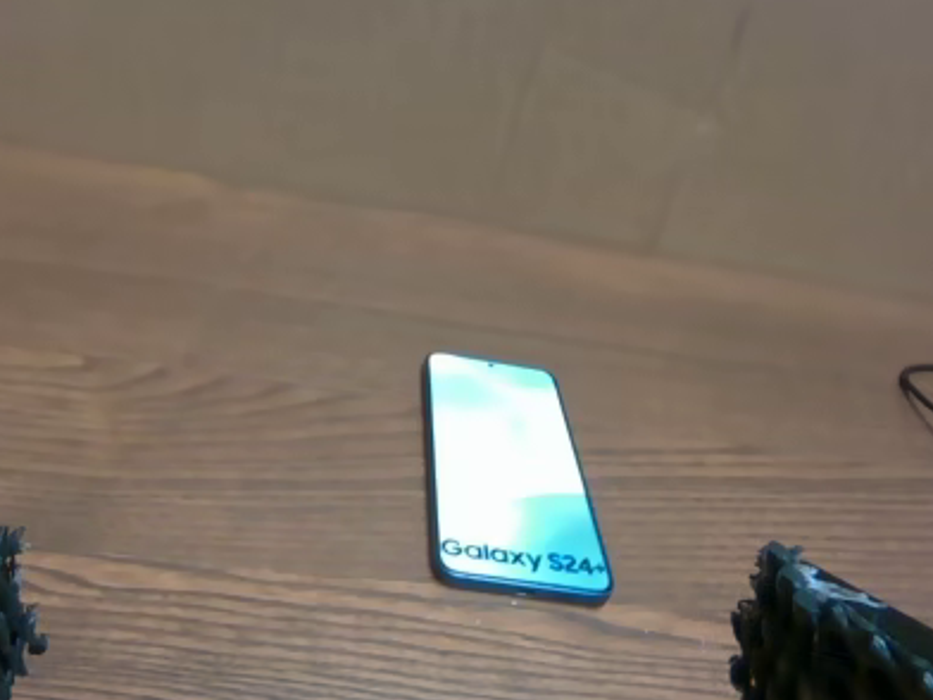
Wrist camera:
[request] Need the left-right offset of the phone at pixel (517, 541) wrt the fingertips. I need it in millimetres.
[reply] right by 51 mm
[request] I'd like the distance from the camera to the phone. I need it in millimetres.
[reply] around 321 mm
